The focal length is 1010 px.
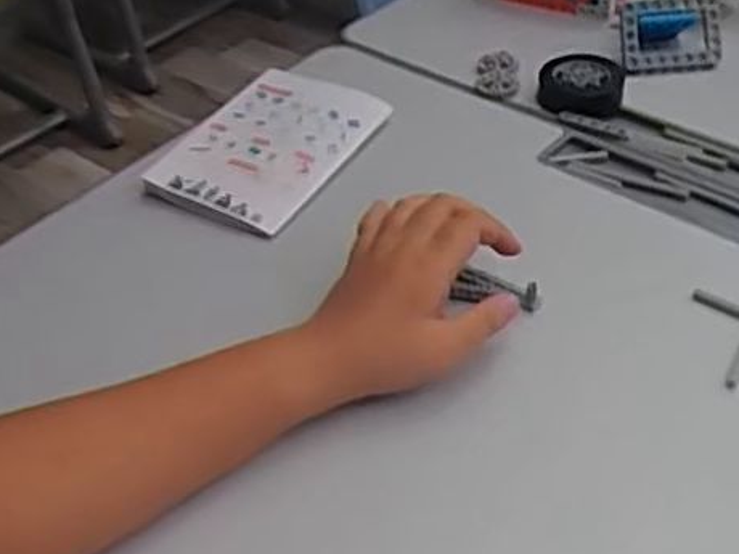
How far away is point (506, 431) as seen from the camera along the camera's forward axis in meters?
0.503

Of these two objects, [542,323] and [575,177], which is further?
[575,177]

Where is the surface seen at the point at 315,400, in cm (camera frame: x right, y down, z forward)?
(-2.6, 6.0, 49.2)

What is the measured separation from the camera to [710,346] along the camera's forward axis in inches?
20.79

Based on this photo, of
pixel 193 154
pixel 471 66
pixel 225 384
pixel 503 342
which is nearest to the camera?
pixel 225 384

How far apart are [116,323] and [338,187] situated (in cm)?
17.3

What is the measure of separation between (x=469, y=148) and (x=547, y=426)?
244 mm

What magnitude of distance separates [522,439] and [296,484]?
0.114 m

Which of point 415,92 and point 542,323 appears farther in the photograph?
point 415,92

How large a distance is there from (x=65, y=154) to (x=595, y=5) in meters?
1.210

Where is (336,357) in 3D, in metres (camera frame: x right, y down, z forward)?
(-0.016, 0.039, 0.491)

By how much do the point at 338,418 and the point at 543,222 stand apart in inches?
7.61

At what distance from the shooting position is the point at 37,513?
0.448m

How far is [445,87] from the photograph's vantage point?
75.6 centimetres

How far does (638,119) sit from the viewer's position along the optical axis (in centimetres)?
69.5

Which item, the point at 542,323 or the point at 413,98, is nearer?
the point at 542,323

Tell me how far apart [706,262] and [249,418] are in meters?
0.281

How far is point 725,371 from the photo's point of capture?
0.517 m

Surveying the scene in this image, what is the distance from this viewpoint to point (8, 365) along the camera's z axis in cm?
66.1

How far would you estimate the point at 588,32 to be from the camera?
2.524 ft

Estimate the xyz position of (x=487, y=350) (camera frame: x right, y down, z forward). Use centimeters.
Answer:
(6.2, 3.9, 53.1)

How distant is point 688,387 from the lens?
511 mm

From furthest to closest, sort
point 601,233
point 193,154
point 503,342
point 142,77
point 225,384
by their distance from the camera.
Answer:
point 142,77 → point 193,154 → point 601,233 → point 503,342 → point 225,384
